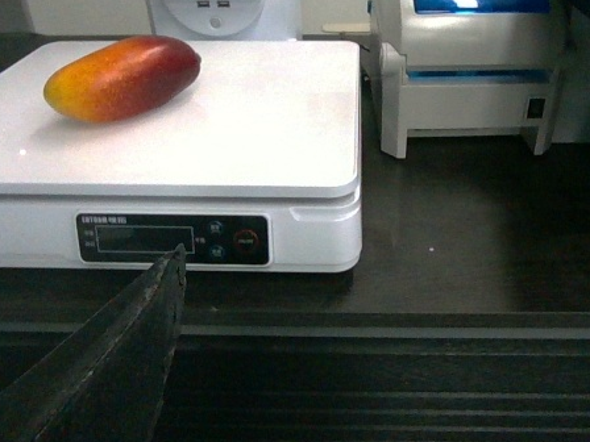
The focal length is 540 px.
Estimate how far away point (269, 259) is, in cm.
36.6
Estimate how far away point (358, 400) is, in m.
0.40
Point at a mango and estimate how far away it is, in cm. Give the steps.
Location: (136, 74)
Endpoints: (53, 108), (194, 51)
Size in the image = sqrt((194 - 53)^2 + (108 - 51)^2) = 152 px
Actual size ≈ 11.5 cm
Depth = focal length * actual size / size in the image = 540 * 11.5 / 152 = 40.9 cm
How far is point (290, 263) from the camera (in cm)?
37.1
